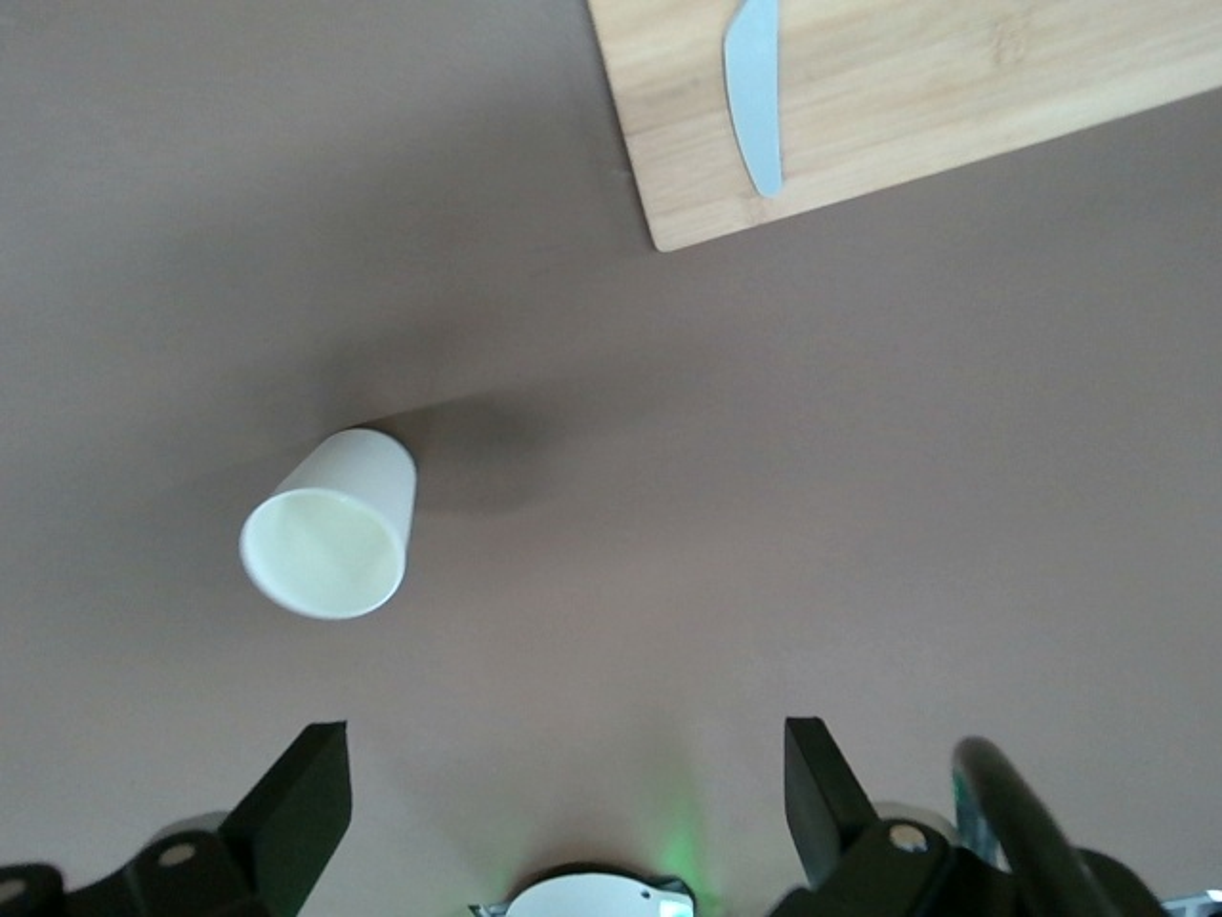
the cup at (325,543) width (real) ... 4 in.
